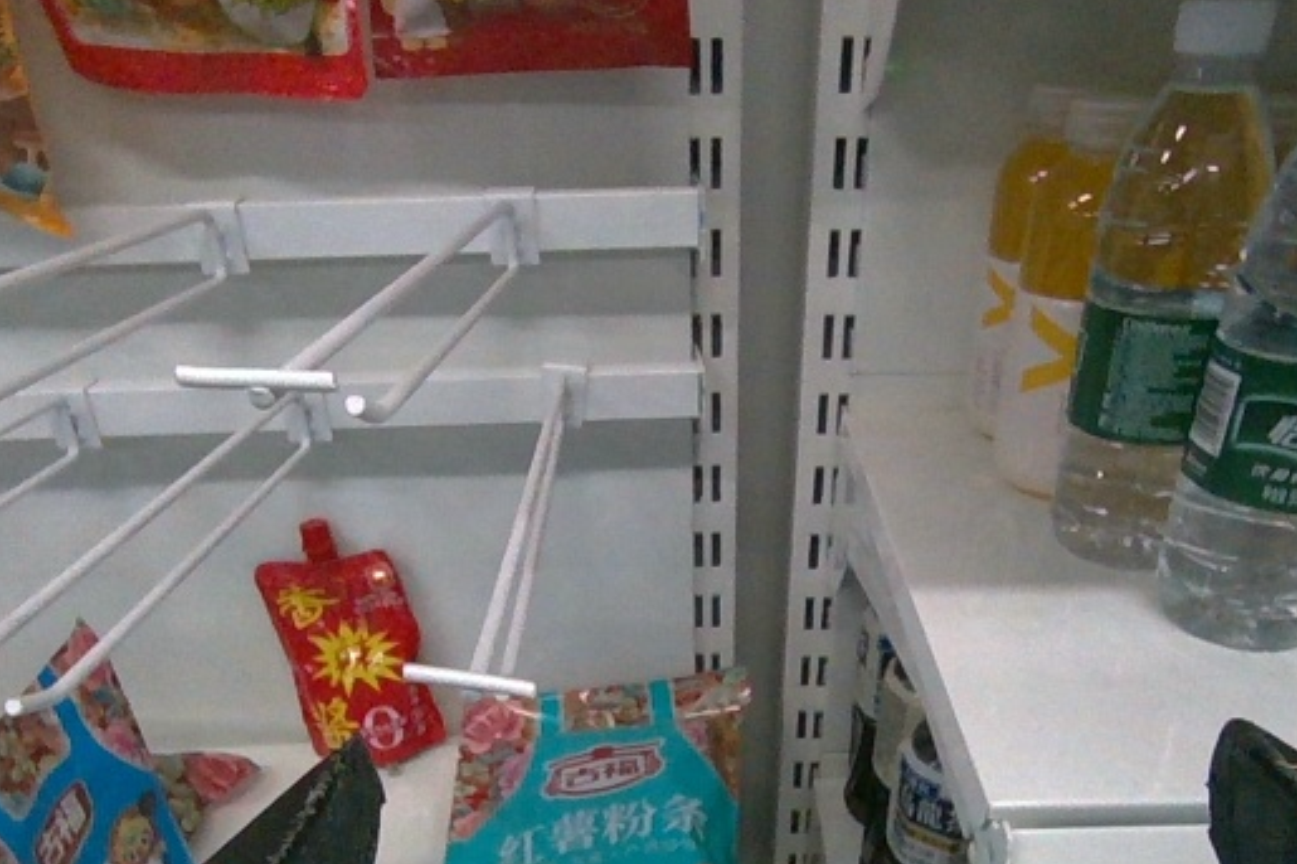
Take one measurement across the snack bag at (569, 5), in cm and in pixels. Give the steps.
True size ≈ 14.5 cm
Edges: (371, 5), (686, 5)
Size in the image = 686 - 371 = 315 px
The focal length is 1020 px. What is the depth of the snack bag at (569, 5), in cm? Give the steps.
Distance from the camera = focal length · true size / size in the image = 1020 · 14.5 / 315 = 47.0 cm
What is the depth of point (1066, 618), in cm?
41.6
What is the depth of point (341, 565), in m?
0.639
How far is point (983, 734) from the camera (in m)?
0.352
